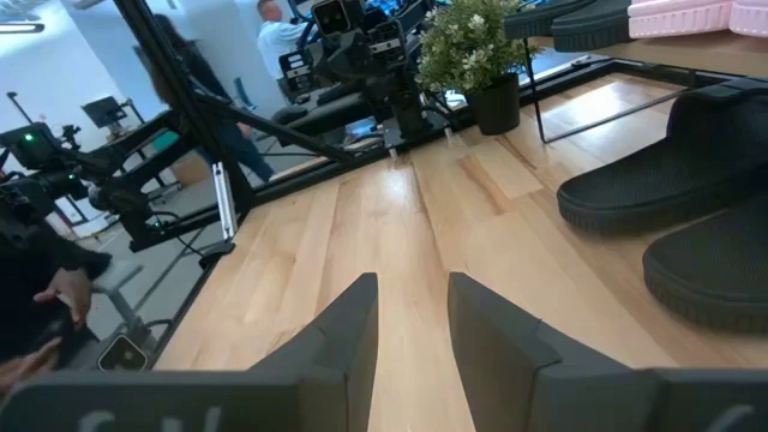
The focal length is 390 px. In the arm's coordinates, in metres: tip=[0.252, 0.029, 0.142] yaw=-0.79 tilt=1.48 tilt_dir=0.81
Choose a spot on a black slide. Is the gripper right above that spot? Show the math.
Black slide: pixel (700, 172)
Going straight down, the gripper lands: below the picture
Error right in the picture ≈ 0.213 m
Error up in the picture ≈ 0.210 m
Picture right, in the arm's axes = (cos(yaw), sin(yaw)) = (cos(-0.79), sin(-0.79)) = (0.704, -0.710)
Picture up, in the arm's axes = (-sin(yaw), cos(yaw)) = (0.710, 0.704)
Move = error right × picture right + error up × picture up = 0.213 × (0.704, -0.710) + 0.210 × (0.710, 0.704) = (0.299, -0.003) m
Goal = tip + move = (0.252, 0.029) + (0.299, -0.003) = (0.551, 0.026) m
Length of the move = √(0.299² + (-0.003)²) = 0.299 m
Lined up (within 0.02 m)? 0.299 ≥ 0.02, so no
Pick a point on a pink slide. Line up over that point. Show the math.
Pink slide: pixel (748, 29)
Going straight down, the gripper lands: below the picture
Error right in the picture ≈ 0.183 m
Error up in the picture ≈ 0.125 m
Picture right, in the arm's axes = (cos(yaw), sin(yaw)) = (cos(-0.79), sin(-0.79)) = (0.704, -0.710)
Picture up, in the arm's axes = (-sin(yaw), cos(yaw)) = (0.710, 0.704)
Move = error right × picture right + error up × picture up = 0.183 × (0.704, -0.710) + 0.125 × (0.710, 0.704) = (0.218, -0.042) m
Goal = tip + move = (0.252, 0.029) + (0.218, -0.042) = (0.470, -0.013) m
Length of the move = √(0.218² + (-0.042)²) = 0.222 m
Lined up to begin with (within 0.02 m)? 0.222 ≥ 0.02, so no
